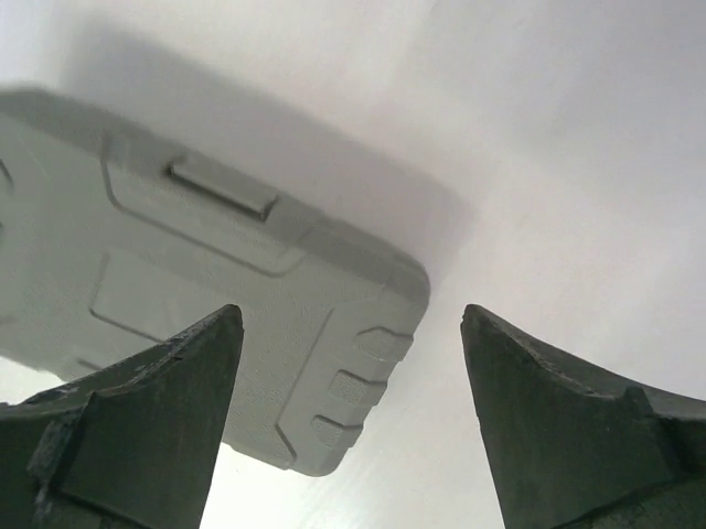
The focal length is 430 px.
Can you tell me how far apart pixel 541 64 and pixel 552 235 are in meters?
0.082

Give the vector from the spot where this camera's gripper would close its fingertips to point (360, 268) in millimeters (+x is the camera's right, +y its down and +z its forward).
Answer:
(3, -15, 36)

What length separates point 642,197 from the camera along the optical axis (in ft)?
0.699

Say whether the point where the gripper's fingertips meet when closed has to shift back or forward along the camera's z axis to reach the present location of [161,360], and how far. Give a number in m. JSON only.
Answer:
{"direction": "back", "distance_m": 0.056}

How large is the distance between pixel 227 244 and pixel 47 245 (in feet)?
0.248

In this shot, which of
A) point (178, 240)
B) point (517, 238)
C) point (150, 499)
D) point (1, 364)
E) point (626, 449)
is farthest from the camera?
point (1, 364)

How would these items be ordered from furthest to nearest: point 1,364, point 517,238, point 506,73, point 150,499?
point 1,364
point 517,238
point 506,73
point 150,499

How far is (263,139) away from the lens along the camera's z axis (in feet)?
0.692

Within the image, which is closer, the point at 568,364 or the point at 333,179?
the point at 568,364

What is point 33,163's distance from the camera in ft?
0.553

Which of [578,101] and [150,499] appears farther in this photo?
[578,101]

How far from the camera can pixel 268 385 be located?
196 millimetres

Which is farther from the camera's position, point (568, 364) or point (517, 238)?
point (517, 238)

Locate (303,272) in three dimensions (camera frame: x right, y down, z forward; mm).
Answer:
(-22, 4, 183)

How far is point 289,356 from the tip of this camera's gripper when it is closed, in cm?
5.7

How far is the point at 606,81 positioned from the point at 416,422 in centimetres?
20.4

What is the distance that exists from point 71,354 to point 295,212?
121 millimetres

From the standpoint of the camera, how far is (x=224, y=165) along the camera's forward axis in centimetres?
21.5

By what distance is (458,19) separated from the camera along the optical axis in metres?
0.193

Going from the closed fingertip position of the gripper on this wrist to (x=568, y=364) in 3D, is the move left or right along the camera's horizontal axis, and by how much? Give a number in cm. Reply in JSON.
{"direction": "right", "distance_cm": 4.8}

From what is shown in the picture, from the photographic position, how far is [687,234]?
218 millimetres

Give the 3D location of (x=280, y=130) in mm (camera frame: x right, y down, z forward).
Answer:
(-37, -65, 209)

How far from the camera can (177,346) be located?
10.2cm

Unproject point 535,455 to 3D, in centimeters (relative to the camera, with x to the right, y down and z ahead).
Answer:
(3.8, 4.0, 9.0)

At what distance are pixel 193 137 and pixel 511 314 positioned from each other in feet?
0.618

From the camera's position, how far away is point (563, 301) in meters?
0.230

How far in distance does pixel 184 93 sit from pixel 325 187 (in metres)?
0.081
